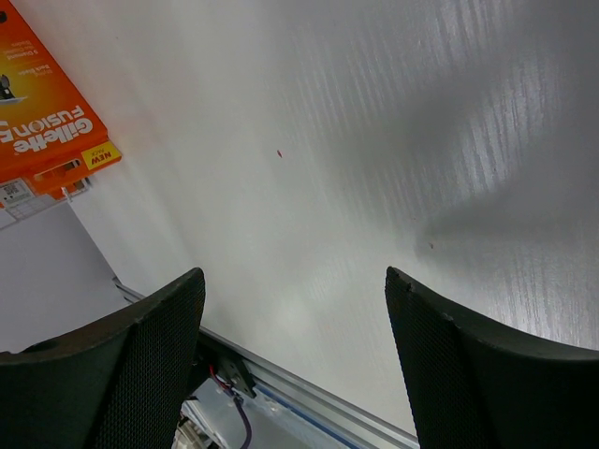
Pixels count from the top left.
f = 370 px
For this image, determine the depth of the spot at pixel column 88, row 169. Answer in a sentence.
Answer:
The spot at pixel column 88, row 169 has a depth from the camera of 30.3 cm.
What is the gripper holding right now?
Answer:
The gripper isn't holding anything; its fingers are open and empty.
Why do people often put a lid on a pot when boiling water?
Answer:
A lid keeps the heat in, so the water boils faster.
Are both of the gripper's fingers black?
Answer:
Yes, both are black.
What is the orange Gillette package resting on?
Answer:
The orange Gillette package is on the pale, flat tabletop.
